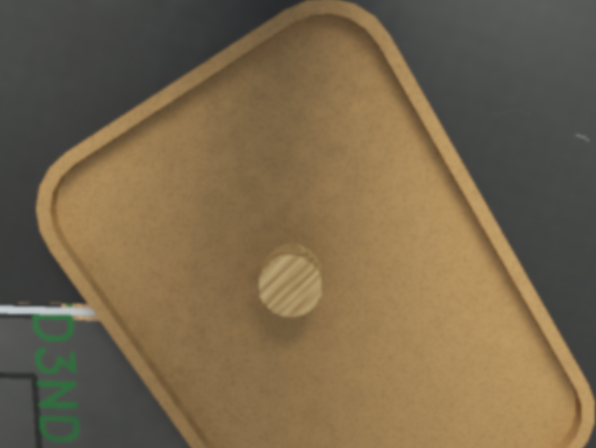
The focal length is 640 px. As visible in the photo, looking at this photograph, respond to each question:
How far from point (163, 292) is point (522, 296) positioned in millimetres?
165

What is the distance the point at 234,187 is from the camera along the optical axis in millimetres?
287

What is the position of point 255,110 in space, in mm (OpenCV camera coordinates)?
(-19, -50, 280)

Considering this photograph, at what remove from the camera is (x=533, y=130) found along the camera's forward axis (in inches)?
11.11

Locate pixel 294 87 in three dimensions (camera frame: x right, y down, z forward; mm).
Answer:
(-1, -59, 278)

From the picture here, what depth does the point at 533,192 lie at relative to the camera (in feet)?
0.944

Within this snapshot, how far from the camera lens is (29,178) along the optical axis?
0.291 metres

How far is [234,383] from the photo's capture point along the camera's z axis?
1.003 feet

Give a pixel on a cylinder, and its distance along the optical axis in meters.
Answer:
(290,280), 0.272 meters

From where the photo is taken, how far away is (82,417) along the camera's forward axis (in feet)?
1.029

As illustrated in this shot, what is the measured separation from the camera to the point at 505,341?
299mm

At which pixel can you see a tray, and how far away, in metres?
(384, 322), 0.298 metres

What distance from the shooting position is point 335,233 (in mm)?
290
